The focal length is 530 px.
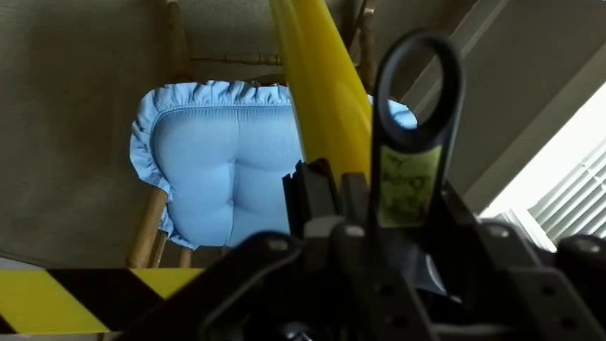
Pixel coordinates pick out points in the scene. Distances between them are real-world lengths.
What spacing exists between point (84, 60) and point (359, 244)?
49.34 inches

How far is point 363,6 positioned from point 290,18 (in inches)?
26.99

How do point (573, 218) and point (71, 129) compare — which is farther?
point (71, 129)

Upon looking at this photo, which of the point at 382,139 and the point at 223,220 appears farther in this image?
the point at 223,220

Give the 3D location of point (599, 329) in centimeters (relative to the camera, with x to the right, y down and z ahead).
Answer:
(4.9, 2.6, 8.8)

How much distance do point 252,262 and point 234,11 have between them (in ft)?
3.847

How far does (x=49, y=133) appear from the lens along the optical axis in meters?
1.332

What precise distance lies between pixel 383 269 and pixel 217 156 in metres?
0.822

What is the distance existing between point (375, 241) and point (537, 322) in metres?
0.044

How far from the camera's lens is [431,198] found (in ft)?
0.483

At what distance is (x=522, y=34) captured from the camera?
1151 millimetres

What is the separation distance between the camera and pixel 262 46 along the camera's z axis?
4.184ft

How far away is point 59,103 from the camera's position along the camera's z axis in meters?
1.285

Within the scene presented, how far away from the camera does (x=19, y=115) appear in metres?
1.288

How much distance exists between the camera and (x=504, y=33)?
1207 mm

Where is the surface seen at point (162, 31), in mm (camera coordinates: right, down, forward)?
(-326, -323, 1212)

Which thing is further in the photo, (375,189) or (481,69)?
(481,69)

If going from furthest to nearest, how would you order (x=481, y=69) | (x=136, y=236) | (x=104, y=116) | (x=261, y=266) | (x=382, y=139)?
(x=104, y=116), (x=481, y=69), (x=136, y=236), (x=382, y=139), (x=261, y=266)

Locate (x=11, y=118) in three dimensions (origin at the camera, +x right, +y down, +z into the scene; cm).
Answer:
(-71.9, -12.8, 129.0)

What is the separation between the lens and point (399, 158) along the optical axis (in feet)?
0.458

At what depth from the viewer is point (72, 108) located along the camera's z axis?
129.9 centimetres

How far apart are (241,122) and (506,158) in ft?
1.745

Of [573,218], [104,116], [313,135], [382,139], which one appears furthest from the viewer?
[104,116]
